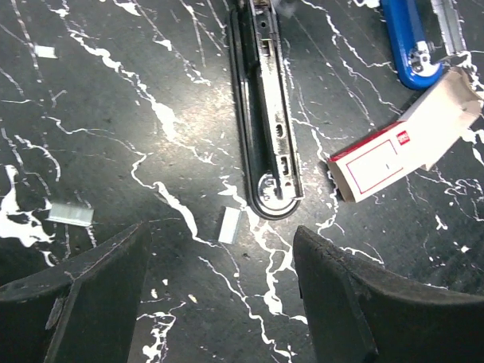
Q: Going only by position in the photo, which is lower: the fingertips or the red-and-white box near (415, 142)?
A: The fingertips.
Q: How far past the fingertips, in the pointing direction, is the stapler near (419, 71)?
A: 15.3 centimeters.
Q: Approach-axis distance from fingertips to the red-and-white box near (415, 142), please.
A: 10.5 centimeters.
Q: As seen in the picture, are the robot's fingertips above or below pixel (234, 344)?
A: Above.
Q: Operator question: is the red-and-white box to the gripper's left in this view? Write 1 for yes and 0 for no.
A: 0
